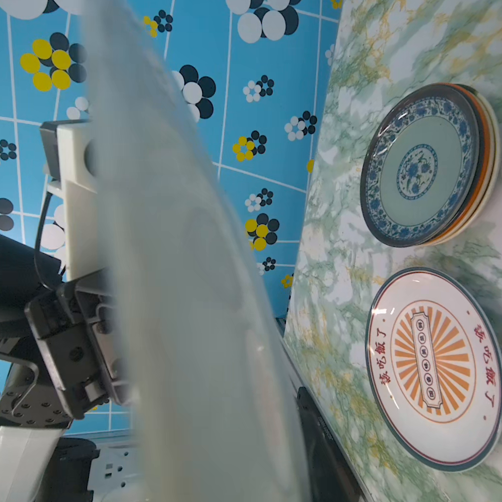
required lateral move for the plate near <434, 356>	Right.
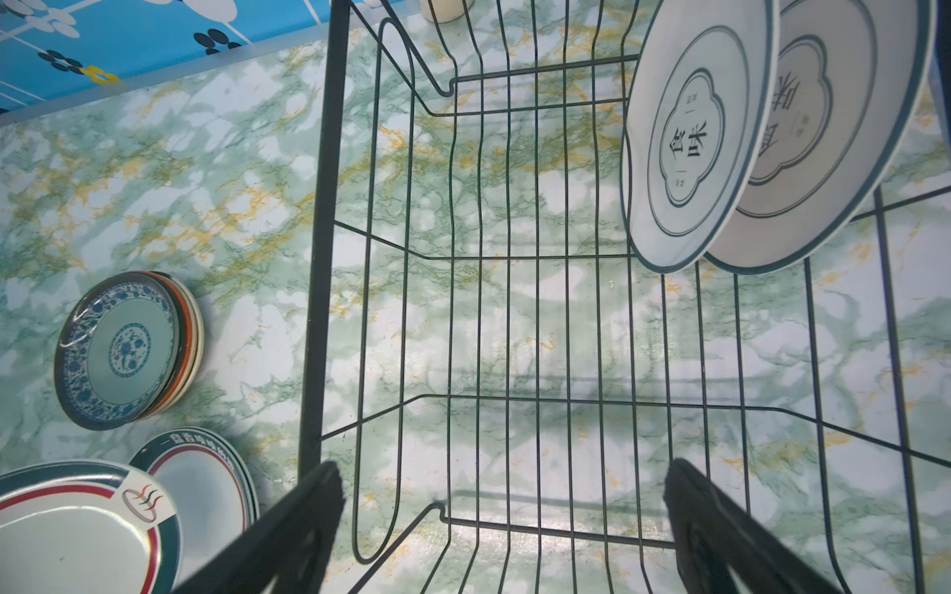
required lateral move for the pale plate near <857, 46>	Right.
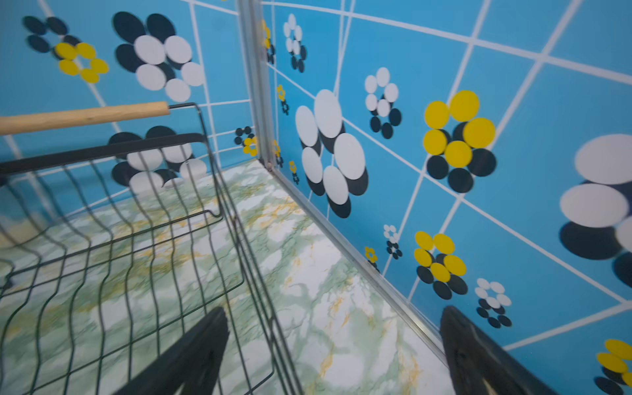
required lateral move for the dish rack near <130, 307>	Left.
